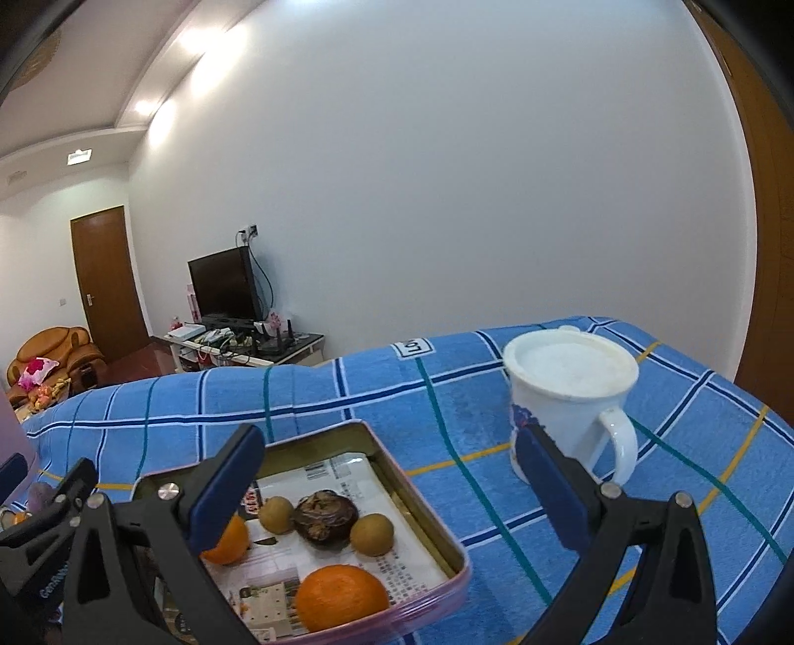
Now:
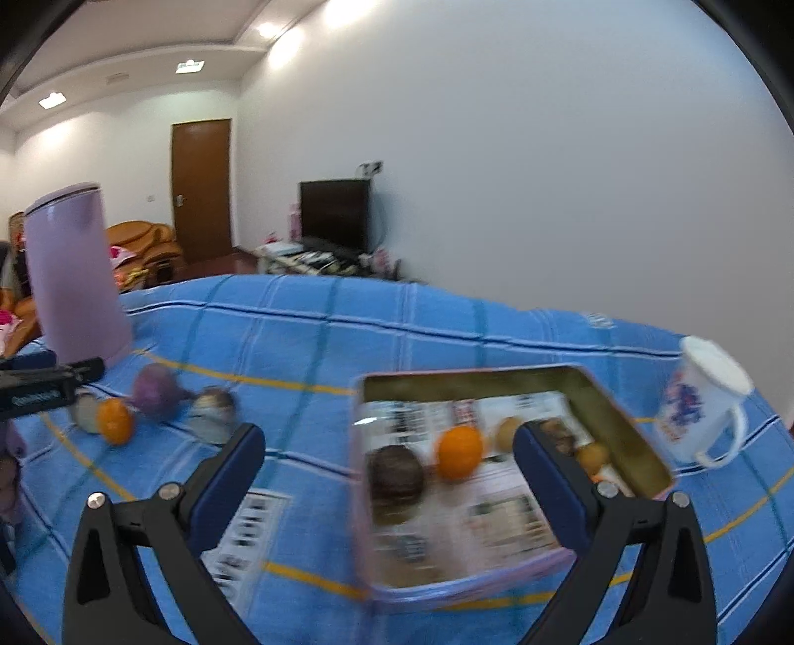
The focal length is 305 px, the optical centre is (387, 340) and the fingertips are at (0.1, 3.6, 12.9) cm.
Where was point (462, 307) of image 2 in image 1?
[252, 383]
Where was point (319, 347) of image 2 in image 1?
[144, 449]
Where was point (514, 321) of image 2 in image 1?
[303, 383]
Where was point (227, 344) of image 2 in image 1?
[87, 457]
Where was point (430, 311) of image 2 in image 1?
[223, 395]
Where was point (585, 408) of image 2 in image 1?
[383, 464]
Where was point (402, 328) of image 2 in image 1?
[200, 418]
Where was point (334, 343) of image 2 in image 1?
[152, 443]
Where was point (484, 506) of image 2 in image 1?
[249, 590]
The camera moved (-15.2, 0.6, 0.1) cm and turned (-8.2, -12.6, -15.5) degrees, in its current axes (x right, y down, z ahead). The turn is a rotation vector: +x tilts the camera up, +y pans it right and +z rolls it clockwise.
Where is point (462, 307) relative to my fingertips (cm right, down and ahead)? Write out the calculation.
Match in image 1: (252, 383)
Lens distortion: too large to triangulate
Depth by eye ≈ 30.7 cm
Right of the camera ≈ 7.7 cm
Down from the camera ≈ -3.3 cm
From the fingertips = (right, down, depth) − fingertips = (7.7, -3.3, 30.7) − (0.1, 3.6, 12.9) = (7.6, -6.9, 17.8) cm
Would the fingertips close on that exact spot? no
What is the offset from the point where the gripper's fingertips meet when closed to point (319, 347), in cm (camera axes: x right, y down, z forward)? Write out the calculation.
Match in image 1: (144, 449)
Lens distortion: too large to triangulate
Depth by eye ≈ 29.2 cm
Right of the camera ≈ -6.7 cm
Down from the camera ≈ 0.7 cm
From the fingertips = (right, down, depth) − fingertips = (-6.7, 0.7, 29.2) − (0.1, 3.6, 12.9) = (-6.8, -2.9, 16.3) cm
Would the fingertips close on that exact spot? no
